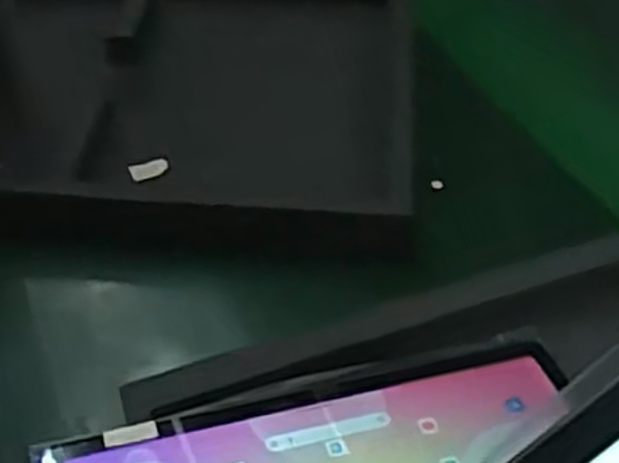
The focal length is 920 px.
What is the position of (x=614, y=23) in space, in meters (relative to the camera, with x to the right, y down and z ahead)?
(0.310, -0.215, 0.966)

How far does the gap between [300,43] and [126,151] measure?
0.159 m

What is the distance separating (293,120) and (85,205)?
160mm

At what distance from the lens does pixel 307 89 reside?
0.629 metres

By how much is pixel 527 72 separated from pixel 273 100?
457mm

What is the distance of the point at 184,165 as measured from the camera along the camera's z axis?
595 millimetres

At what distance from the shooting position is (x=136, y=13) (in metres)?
0.692

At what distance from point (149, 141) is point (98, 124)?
3.8 centimetres

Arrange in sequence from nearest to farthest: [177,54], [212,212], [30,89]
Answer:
[212,212] → [30,89] → [177,54]

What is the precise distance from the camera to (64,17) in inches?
27.14

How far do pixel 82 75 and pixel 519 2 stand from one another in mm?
534

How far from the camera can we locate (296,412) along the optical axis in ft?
1.416

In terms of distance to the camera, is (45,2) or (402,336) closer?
(402,336)

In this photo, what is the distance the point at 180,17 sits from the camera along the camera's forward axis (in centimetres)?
70.1

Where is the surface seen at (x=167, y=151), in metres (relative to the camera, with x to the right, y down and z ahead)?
(-0.094, -0.053, 0.600)

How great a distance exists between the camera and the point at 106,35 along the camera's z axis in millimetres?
666

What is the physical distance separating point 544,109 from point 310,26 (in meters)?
0.391

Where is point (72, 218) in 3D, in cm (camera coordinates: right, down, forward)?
(-13.9, -0.8, 53.2)

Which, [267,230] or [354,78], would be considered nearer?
[267,230]

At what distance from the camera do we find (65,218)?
53.1cm

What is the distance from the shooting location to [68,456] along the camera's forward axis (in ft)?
1.319

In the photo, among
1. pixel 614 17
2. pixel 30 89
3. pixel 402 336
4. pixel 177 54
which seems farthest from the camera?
pixel 614 17

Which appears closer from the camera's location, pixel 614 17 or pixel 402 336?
pixel 402 336
